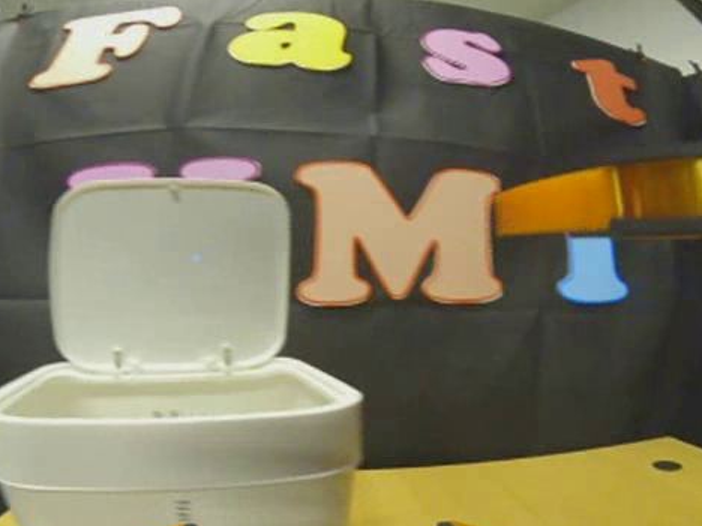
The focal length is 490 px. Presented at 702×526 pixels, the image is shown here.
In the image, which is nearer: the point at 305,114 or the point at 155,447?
the point at 155,447

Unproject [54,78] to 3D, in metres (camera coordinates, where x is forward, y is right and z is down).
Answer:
(0.688, -0.527, -0.420)

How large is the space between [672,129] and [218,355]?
110.8cm

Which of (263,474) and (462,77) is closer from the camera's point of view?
(263,474)

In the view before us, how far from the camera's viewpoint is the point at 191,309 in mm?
360

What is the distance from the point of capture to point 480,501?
57.6 centimetres

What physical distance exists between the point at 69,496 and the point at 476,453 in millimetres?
756

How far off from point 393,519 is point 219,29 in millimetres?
960

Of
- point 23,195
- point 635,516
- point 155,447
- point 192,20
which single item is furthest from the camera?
point 192,20

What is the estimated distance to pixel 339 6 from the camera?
81.7cm

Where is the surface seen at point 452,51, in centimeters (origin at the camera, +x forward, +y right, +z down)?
(82.4, 19.8, -47.6)

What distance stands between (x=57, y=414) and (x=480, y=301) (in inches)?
25.98

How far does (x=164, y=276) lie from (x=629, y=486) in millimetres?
755

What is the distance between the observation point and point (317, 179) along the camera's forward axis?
0.735 meters

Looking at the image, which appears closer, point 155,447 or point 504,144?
point 155,447

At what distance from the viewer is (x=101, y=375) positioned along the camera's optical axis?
331 mm

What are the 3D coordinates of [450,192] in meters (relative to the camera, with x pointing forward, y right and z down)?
(0.767, 0.165, -0.136)

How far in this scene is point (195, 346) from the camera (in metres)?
0.363

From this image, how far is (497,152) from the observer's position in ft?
2.599

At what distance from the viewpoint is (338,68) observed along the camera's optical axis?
2.563 ft

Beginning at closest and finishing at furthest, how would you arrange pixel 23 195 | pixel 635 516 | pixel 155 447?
pixel 155 447 → pixel 635 516 → pixel 23 195

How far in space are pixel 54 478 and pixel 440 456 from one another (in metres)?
0.724

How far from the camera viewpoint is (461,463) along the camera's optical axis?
30.39 inches
